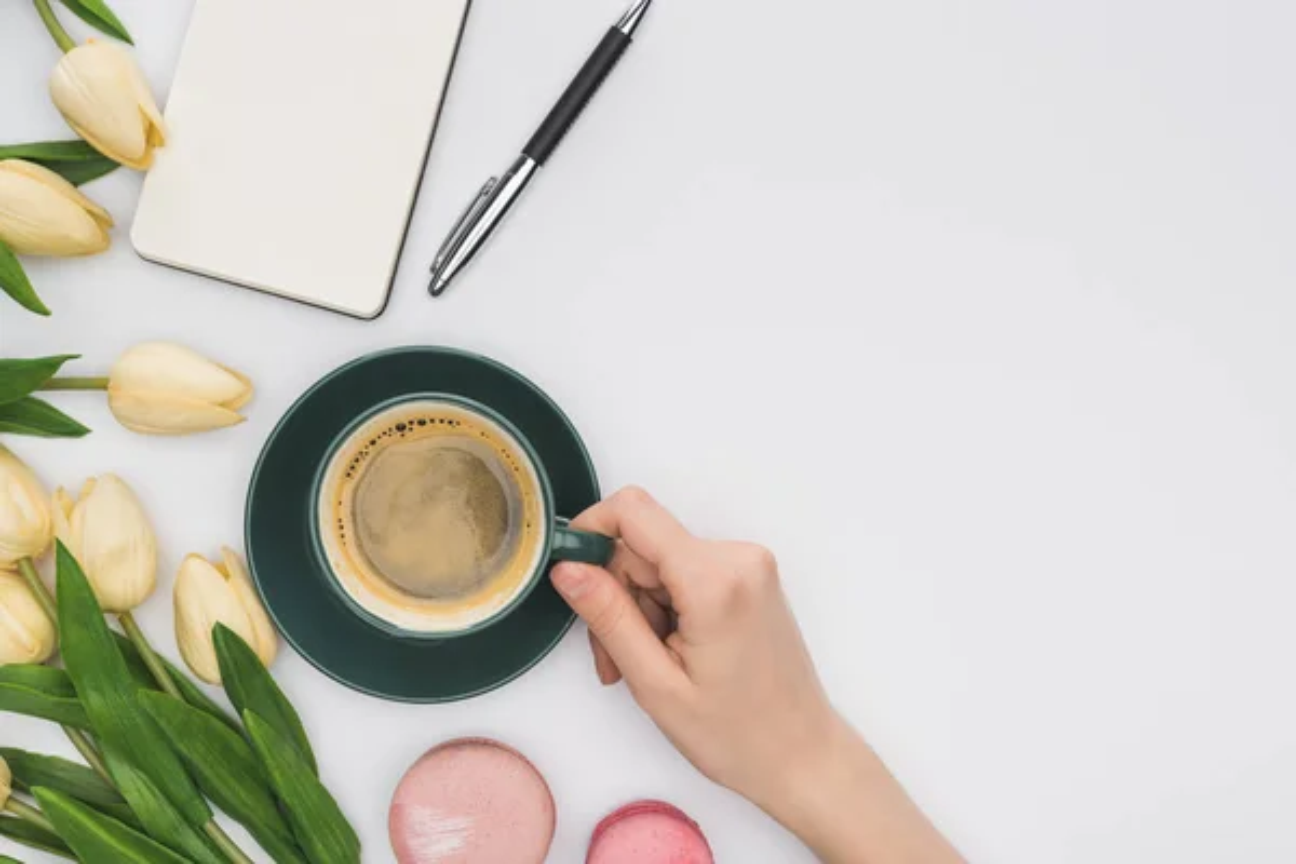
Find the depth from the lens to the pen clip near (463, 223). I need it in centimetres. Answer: About 71.9 cm from the camera.
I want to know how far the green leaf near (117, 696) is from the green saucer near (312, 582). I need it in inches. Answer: They're about 3.4 in apart.
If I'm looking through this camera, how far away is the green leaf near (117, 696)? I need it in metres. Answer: Looks like 0.680 m.
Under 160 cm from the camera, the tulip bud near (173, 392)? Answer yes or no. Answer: Yes
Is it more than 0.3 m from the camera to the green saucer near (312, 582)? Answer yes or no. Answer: Yes
